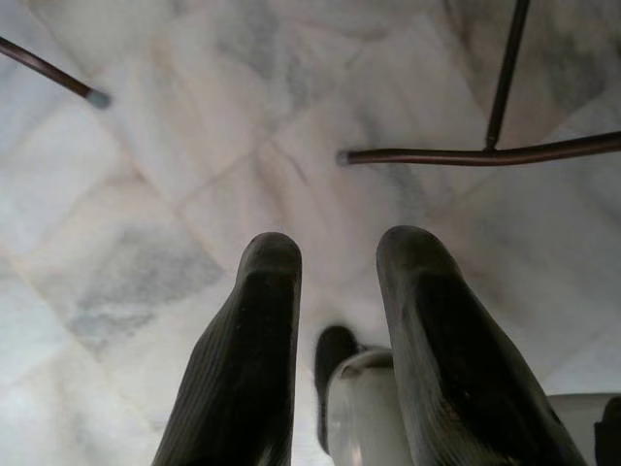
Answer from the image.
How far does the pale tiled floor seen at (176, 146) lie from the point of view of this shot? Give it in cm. Around 66.2 cm.
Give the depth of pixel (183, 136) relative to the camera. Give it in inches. It's about 26.1 in away.
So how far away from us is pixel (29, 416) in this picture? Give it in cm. The depth is 61.8 cm.
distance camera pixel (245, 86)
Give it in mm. 676 mm or so.
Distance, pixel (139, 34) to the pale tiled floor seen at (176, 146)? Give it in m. The distance is about 0.208 m.
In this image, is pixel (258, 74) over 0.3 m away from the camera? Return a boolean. true
